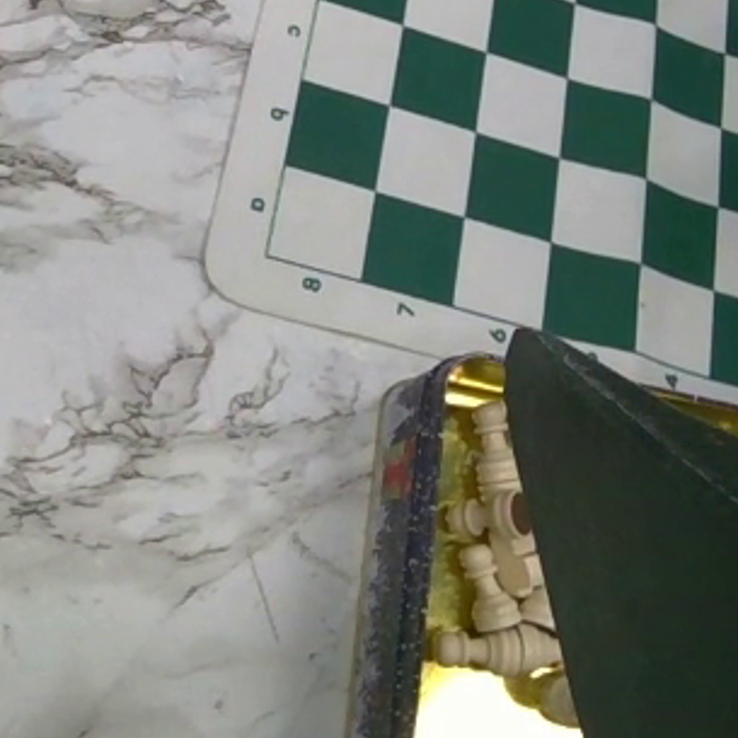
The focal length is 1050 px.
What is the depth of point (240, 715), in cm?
33.5
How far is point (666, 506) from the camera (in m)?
0.095
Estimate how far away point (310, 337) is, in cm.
37.8
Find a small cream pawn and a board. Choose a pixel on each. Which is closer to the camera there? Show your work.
Small cream pawn: pixel (492, 613), depth ~ 34.3 cm
Board: pixel (613, 3), depth ~ 45.3 cm
Compare the depths: 34.3 < 45.3
Closer: small cream pawn
